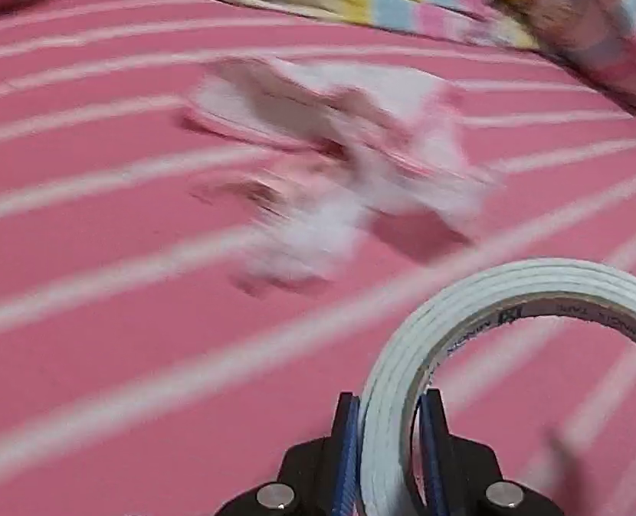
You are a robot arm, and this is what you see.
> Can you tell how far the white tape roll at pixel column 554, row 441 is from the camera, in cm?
22.2 cm
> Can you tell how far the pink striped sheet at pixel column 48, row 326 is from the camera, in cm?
19.0 cm
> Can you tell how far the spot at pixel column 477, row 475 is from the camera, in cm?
7.9 cm
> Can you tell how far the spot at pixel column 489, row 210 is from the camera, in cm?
34.2 cm
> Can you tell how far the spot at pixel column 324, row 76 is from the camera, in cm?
31.0 cm
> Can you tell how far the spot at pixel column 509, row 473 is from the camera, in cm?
20.4 cm
